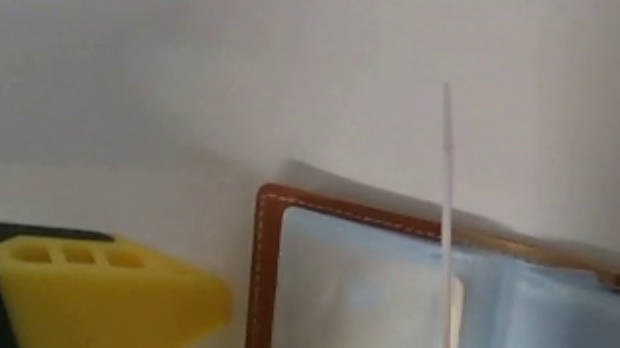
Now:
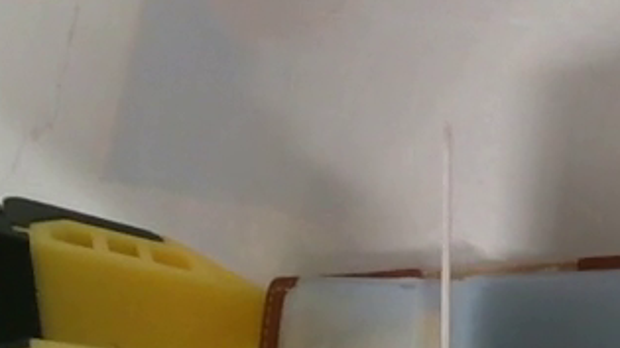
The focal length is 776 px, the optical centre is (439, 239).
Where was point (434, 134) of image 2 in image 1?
[388, 85]
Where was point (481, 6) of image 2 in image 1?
out of view
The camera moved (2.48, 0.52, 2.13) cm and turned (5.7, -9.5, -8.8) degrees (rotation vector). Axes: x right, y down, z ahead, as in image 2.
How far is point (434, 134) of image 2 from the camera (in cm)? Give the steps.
In image 1: (388, 85)
Lens distortion: small
Corrected for the turn = (388, 85) rotated by (-5.7, 9.5, 8.8) degrees = (535, 167)
Parallax in x = 535 - 434 = 101 px
Pixels from centre = 535 - 439 = 96 px
Depth = (focal length * move right - pixels from centre * move ahead) / parallax = (776 * 2.48 - 96 * 2.13) / 101 = (1924.48 - 204.48) / 101 = 1720 / 101 = 17.0 cm
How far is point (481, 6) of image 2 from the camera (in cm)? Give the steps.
In image 1: out of view, so can't triangulate
Estimated depth ≈ 16.5 cm
